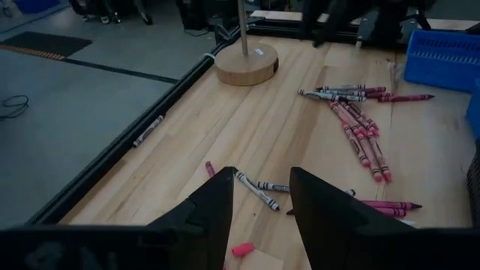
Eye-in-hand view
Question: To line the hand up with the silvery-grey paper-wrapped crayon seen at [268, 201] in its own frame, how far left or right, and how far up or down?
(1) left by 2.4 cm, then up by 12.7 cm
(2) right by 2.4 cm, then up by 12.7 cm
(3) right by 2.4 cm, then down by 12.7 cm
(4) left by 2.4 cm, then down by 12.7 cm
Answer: 3

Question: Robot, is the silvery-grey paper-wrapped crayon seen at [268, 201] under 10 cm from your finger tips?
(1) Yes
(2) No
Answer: 2

